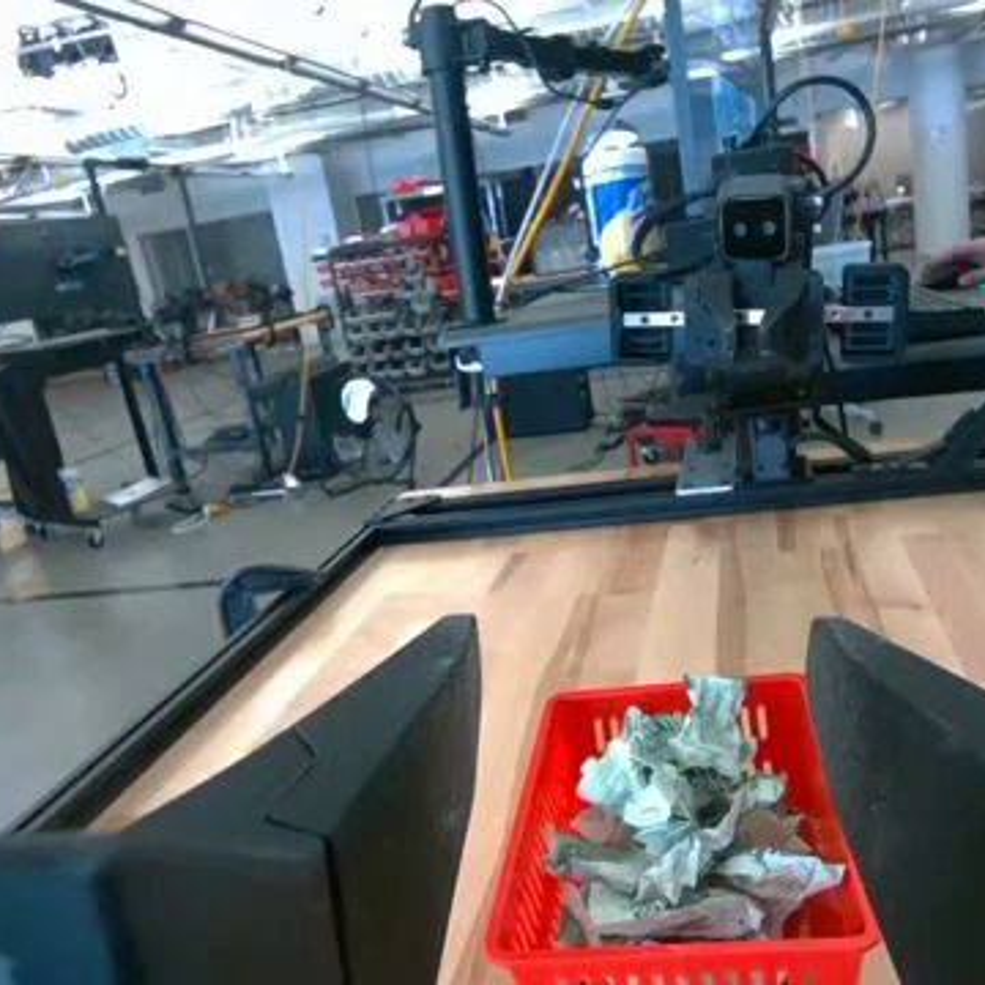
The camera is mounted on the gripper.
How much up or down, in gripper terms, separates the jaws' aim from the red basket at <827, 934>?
down 0.162m
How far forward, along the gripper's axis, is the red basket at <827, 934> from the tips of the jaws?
0.113m
